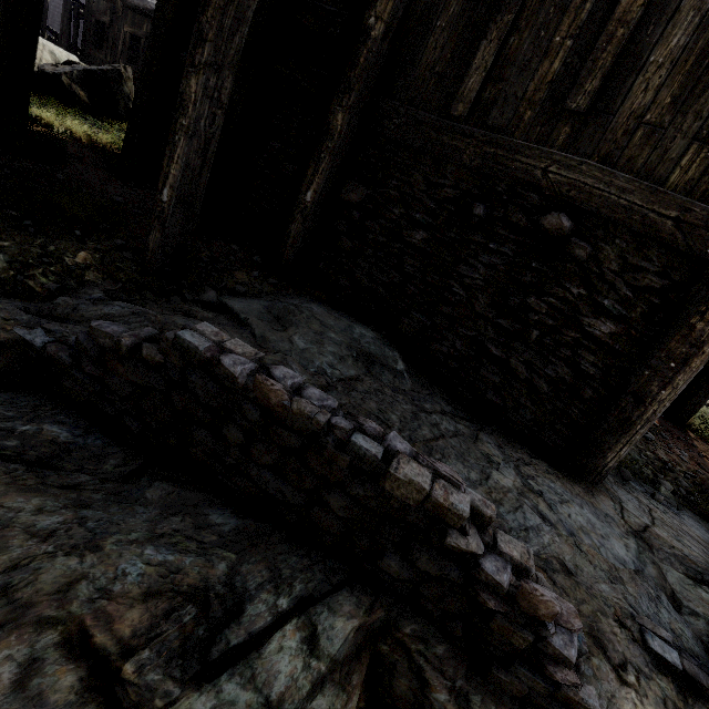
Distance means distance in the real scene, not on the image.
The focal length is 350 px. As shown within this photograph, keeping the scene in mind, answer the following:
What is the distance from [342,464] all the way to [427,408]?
7.93ft

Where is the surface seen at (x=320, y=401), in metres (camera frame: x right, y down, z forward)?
(-0.18, 0.25, 1.92)

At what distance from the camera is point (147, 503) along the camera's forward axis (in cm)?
198

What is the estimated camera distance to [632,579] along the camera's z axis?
3.05 m

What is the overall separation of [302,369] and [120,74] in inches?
453

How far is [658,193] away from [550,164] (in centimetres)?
107

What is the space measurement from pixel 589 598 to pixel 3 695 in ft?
10.9

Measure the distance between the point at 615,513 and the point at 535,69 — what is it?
4865mm

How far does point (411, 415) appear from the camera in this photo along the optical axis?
149 inches

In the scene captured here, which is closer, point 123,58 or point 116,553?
point 116,553

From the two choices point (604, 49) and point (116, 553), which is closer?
point (116, 553)

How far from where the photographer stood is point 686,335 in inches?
136

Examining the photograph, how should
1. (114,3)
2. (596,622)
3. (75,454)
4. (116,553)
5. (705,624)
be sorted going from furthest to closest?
(114,3) > (705,624) > (596,622) > (75,454) > (116,553)

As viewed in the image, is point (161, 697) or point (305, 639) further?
point (305, 639)

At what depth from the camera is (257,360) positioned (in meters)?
2.03

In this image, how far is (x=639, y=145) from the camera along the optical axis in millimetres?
3547

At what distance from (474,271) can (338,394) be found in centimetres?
243

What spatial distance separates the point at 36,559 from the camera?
1.50 meters

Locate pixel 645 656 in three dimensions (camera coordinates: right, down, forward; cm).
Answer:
(196, 204, 239)

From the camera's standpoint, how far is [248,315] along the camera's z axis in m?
4.11

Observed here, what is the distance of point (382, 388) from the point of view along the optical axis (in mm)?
4074

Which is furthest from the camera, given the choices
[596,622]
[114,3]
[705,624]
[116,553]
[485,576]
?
[114,3]

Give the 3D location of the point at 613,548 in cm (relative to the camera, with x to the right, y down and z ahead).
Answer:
(237, 178, 325)
